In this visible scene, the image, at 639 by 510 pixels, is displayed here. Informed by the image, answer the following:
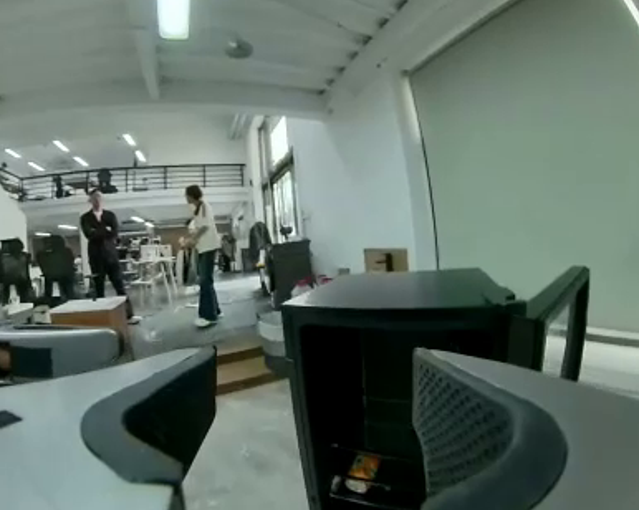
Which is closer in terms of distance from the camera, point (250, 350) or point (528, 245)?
point (528, 245)

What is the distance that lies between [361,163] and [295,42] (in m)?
1.30

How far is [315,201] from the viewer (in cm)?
345.7

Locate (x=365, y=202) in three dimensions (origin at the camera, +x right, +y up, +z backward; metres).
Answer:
(0.457, 0.517, -2.433)

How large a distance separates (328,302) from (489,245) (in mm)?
1629

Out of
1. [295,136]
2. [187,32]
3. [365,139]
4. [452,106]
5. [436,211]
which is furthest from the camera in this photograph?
[295,136]

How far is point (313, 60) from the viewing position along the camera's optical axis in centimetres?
200.4

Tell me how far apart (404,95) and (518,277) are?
170.4 cm

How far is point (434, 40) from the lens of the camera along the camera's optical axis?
1432 mm

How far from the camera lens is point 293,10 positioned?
1356 mm

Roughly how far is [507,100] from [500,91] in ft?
0.25

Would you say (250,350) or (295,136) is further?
(295,136)

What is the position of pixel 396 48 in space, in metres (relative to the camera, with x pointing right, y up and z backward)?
(0.651, 1.667, -1.611)

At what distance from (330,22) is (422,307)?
225.3 cm

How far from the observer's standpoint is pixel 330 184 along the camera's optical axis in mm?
3019

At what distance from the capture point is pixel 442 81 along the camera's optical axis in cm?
158.9

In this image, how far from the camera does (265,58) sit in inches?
74.52

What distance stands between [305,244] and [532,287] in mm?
2339

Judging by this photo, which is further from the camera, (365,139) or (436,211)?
(365,139)

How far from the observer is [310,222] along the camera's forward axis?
3684 mm

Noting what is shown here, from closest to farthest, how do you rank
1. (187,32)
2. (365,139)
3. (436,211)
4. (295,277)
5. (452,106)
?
(187,32) < (452,106) < (436,211) < (365,139) < (295,277)

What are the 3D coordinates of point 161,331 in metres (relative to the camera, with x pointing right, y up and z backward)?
(-1.755, -0.895, -2.477)

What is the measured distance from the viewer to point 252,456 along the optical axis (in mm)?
1168
